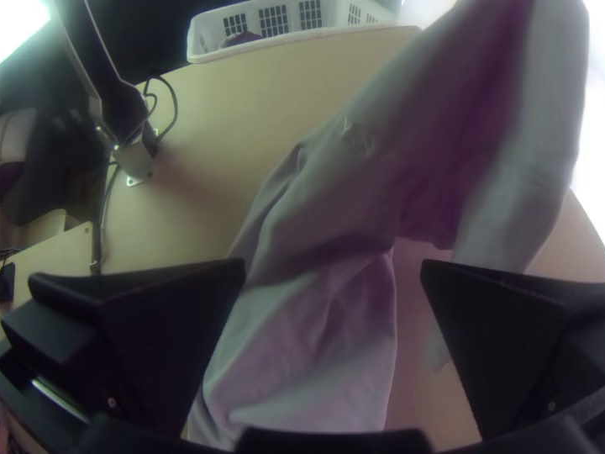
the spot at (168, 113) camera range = 0.476 metres
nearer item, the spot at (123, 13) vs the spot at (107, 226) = the spot at (107, 226)
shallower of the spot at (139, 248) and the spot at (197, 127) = the spot at (139, 248)
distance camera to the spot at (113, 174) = 0.417 metres
